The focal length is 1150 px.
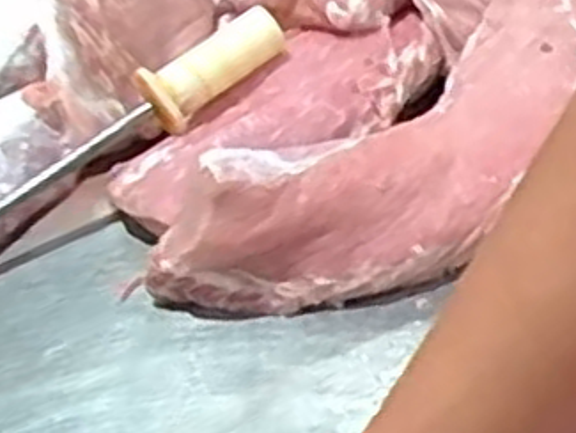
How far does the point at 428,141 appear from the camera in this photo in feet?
2.345

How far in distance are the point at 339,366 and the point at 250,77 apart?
0.787ft

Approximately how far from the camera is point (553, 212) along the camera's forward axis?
0.330 metres

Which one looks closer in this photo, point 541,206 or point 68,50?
point 541,206

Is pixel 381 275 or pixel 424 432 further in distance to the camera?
pixel 381 275

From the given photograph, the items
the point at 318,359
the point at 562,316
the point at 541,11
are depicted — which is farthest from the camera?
the point at 541,11

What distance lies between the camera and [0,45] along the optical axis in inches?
32.09

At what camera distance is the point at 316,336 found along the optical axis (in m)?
0.675

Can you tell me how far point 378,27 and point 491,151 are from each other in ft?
0.523

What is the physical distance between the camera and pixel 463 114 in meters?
0.734

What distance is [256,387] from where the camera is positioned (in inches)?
25.37

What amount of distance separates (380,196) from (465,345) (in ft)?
1.121

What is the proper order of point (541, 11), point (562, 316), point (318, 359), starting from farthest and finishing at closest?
point (541, 11) > point (318, 359) > point (562, 316)

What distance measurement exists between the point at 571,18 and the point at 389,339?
11.08 inches

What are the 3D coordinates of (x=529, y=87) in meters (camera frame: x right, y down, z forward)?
(0.159, -0.085, 0.759)

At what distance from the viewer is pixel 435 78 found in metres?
0.822

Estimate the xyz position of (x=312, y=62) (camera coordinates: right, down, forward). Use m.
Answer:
(0.017, -0.106, 0.796)

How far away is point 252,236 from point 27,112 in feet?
0.768

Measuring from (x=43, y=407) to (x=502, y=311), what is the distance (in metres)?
0.388

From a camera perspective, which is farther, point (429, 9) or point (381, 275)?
point (429, 9)

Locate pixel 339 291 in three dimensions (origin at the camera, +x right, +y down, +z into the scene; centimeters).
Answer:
(3.0, 4.5, 68.3)

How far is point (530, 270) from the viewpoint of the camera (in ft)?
1.084

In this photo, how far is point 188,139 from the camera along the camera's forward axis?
766mm
